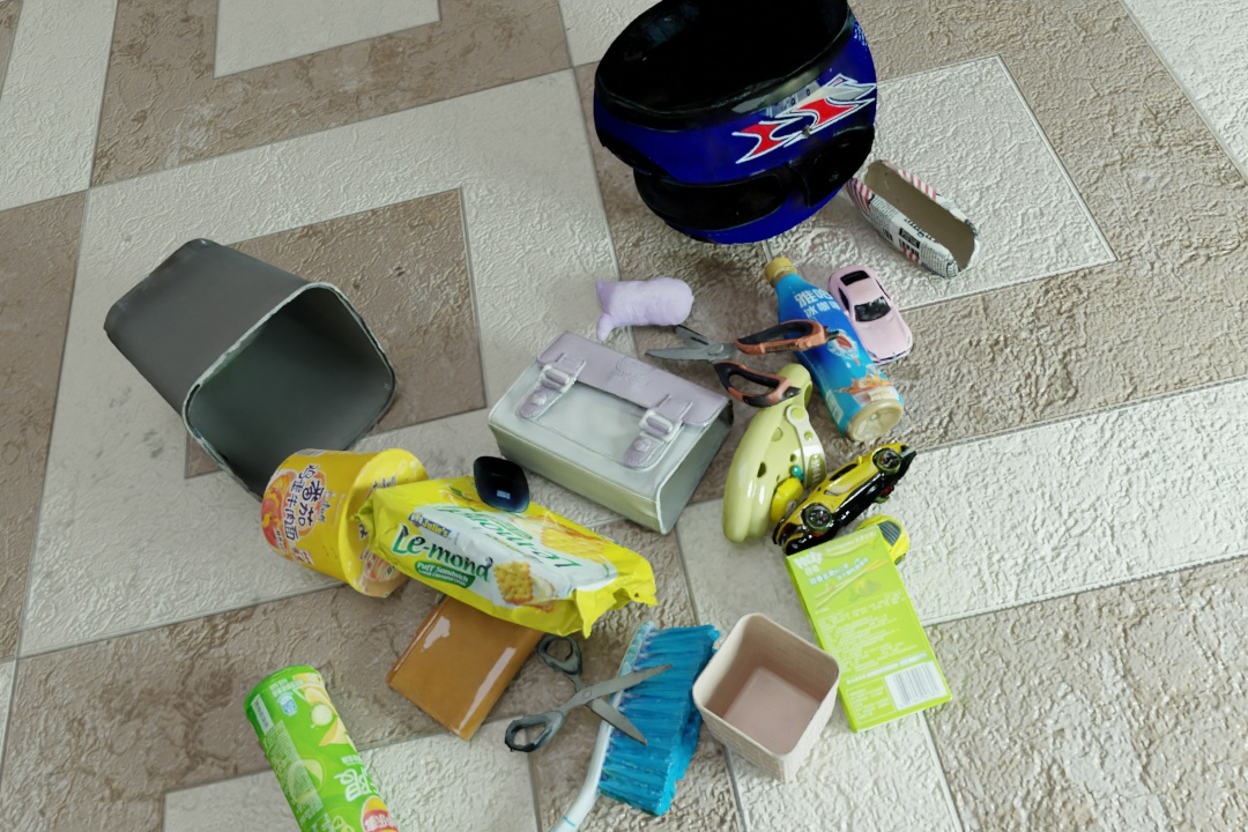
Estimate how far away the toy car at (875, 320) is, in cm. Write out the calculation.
Opposite edges: (843, 267), (900, 358)
Real span ≈ 11.0 cm
Apparent span = √((900 - 843)² + (358 - 267)²) = 107 px
Focal length ≈ 1060 px
Distance from the camera = focal length · real span / apparent span = 1060 · 11.0 / 107 = 109.0 cm
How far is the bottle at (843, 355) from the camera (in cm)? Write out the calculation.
Opposite edges: (778, 257), (883, 436)
Real span ≈ 20.6 cm
Apparent span = √((883 - 778)² + (436 - 257)²) = 208 px
Distance from the camera = focal length · real span / apparent span = 1060 · 20.6 / 208 = 105.0 cm
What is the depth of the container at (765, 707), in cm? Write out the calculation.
Opposite edges: (711, 657), (822, 731)
Real span ≈ 10.7 cm
Apparent span = √((822 - 711)² + (731 - 657)²) = 133 px
Distance from the camera = focal length · real span / apparent span = 1060 · 10.7 / 133 = 85.3 cm
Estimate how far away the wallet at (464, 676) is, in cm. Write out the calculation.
Opposite edges: (535, 630), (457, 735)
Real span ≈ 11.9 cm
Apparent span = √((535 - 457)² + (735 - 630)²) = 131 px
Distance from the camera = focal length · real span / apparent span = 1060 · 11.9 / 131 = 96.3 cm
